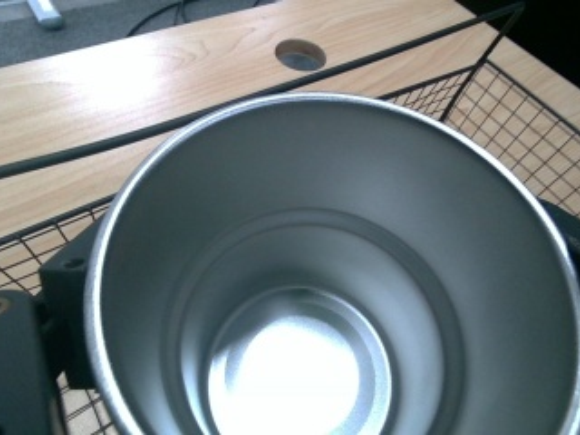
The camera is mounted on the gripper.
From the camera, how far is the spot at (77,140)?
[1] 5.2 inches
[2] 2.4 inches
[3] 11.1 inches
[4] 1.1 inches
3
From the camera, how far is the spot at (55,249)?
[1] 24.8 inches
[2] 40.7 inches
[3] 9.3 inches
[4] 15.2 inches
3
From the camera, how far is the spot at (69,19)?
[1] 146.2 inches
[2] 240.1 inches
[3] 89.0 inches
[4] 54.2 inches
4
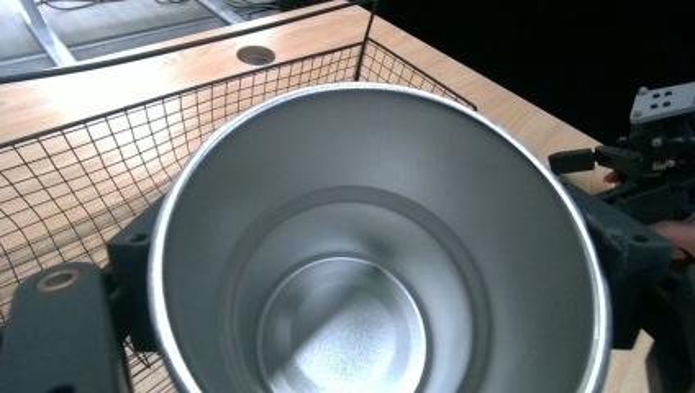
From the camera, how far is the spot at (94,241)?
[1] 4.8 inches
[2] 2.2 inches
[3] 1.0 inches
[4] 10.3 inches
4
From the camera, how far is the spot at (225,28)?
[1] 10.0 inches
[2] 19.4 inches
2
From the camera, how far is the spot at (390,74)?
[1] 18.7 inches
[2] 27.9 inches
1
